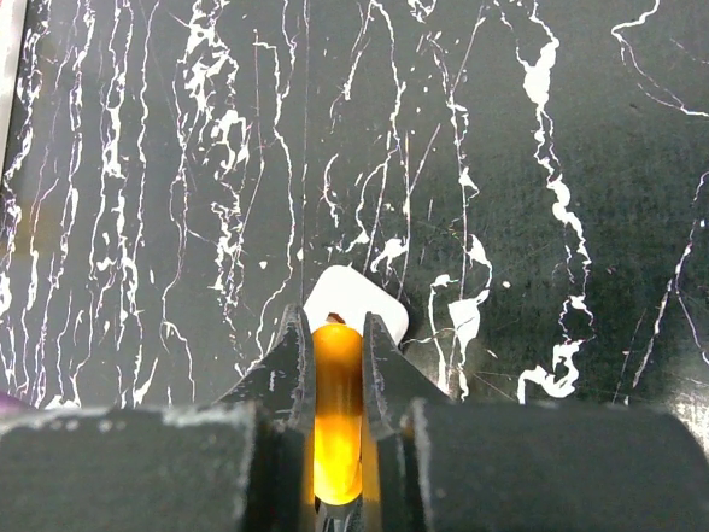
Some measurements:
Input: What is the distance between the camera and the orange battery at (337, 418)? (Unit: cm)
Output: 13.2 centimetres.
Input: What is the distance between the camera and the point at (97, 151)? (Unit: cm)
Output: 38.6 centimetres.
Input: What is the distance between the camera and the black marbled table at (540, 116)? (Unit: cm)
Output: 20.0 centimetres.
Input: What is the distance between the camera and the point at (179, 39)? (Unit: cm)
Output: 34.7 centimetres.
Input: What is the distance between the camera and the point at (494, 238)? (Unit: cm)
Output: 20.3 centimetres.
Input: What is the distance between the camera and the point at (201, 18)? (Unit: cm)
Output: 33.6 centimetres.
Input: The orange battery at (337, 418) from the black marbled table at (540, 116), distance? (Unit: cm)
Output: 15.2 centimetres.
